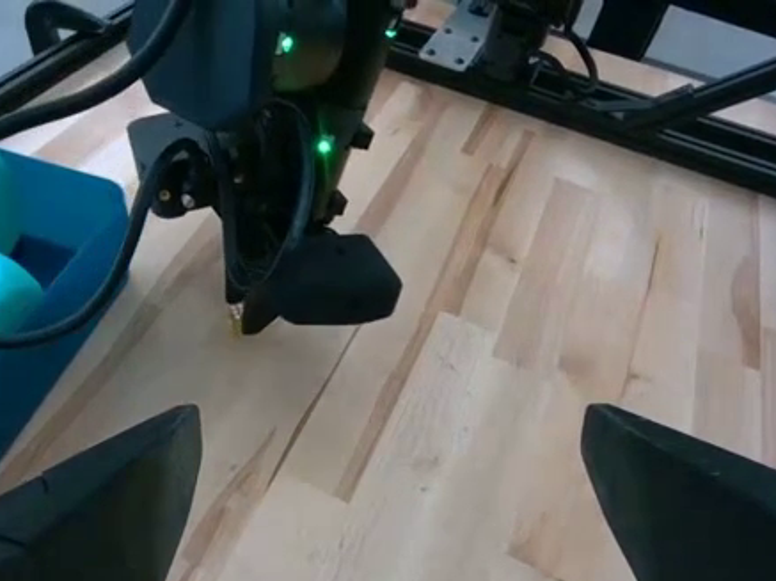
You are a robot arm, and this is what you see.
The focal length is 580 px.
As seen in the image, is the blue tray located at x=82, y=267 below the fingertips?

no

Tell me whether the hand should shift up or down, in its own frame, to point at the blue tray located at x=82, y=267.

down

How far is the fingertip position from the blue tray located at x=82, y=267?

275 millimetres

